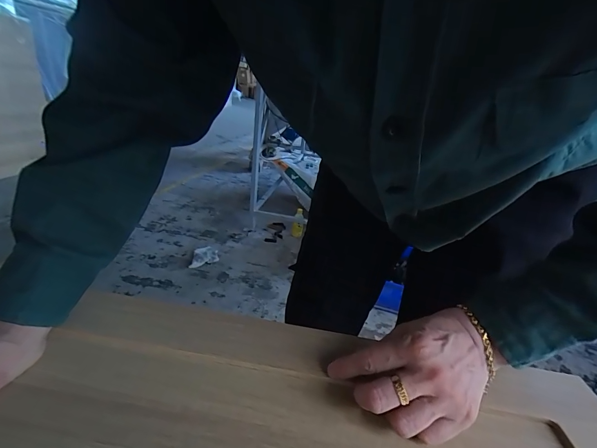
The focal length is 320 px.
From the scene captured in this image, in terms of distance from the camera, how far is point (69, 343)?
27.0 cm

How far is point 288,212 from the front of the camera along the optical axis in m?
2.31

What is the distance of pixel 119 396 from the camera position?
0.23 metres

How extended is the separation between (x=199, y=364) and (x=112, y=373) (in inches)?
2.60

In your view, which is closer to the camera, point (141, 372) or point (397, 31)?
point (397, 31)

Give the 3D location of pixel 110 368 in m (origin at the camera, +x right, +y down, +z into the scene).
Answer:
(-0.152, 0.117, 0.256)

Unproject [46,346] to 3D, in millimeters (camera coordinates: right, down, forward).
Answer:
(-206, 100, 259)

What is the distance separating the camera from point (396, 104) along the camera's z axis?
18.1 cm

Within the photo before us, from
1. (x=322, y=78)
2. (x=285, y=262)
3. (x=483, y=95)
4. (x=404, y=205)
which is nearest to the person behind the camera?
(x=483, y=95)

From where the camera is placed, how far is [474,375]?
23.7cm

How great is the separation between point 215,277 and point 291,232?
64.3 cm

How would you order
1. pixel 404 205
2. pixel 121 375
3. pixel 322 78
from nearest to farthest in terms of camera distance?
pixel 322 78 < pixel 121 375 < pixel 404 205

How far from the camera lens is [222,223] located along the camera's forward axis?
6.434 feet

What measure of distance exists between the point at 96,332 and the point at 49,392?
53 mm

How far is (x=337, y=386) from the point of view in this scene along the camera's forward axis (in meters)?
0.26

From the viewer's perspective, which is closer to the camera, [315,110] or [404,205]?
[315,110]

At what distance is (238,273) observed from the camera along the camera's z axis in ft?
4.89

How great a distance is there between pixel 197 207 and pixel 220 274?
2.735 ft

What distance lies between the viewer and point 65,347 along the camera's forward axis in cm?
26.6

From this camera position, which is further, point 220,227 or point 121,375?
point 220,227

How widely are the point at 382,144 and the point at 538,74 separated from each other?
0.08m

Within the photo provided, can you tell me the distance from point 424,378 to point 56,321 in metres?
0.30

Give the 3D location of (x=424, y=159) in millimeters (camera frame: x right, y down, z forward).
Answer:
(78, -40, 195)
